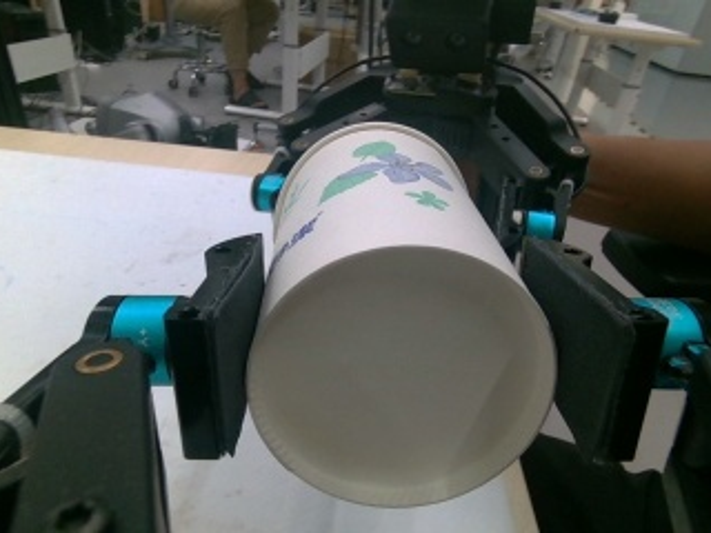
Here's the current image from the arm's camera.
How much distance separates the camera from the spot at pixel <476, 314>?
7.9cm
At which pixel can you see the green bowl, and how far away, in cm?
Not in frame
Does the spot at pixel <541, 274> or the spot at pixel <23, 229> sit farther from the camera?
The spot at pixel <23, 229>
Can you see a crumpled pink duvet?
No
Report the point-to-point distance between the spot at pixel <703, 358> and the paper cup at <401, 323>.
4.3cm
